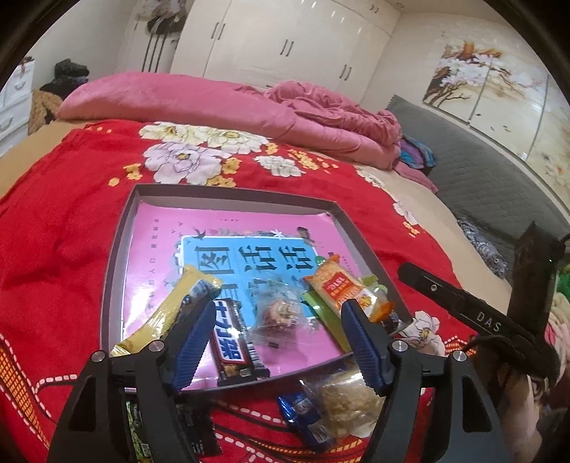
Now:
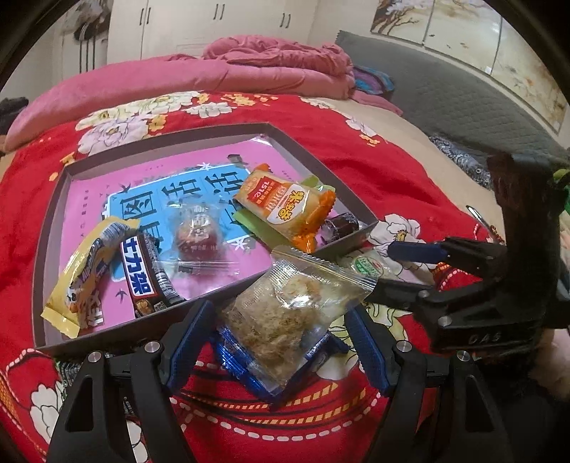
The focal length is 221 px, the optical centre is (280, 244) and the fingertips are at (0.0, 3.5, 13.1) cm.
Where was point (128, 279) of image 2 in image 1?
[216, 342]
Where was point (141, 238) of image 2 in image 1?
[230, 305]
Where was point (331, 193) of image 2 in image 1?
[391, 302]
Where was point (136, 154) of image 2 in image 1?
[211, 199]
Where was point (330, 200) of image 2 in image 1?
[391, 309]
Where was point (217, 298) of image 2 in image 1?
[300, 375]
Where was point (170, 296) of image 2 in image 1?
[257, 365]
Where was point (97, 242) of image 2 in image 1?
[187, 299]
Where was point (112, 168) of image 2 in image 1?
[184, 204]
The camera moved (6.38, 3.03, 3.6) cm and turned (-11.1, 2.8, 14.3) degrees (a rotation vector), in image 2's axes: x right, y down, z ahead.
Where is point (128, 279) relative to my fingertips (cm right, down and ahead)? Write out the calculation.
Same point in image 1: (216, 342)
Lens distortion: too large to triangulate
Estimated depth ≈ 12.1 cm
Right of the camera ≈ -10.2 cm
Down from the camera ≈ 2.4 cm
From the fingertips = (right, down, depth) − fingertips = (-10.2, 2.4, 12.1) − (0.0, 3.5, 13.1) = (-10.2, -1.1, -1.0) cm
Would closing now pinch that exact spot? no
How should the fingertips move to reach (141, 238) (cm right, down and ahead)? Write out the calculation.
Same point in image 1: (230, 305)
Lens distortion: too large to triangulate
Estimated depth ≈ 14.0 cm
Right of the camera ≈ -10.3 cm
Down from the camera ≈ -0.5 cm
From the fingertips = (right, down, depth) − fingertips = (-10.3, -0.5, 14.0) − (0.0, 3.5, 13.1) = (-10.3, -4.0, 0.9) cm
Would closing now pinch that exact spot? no
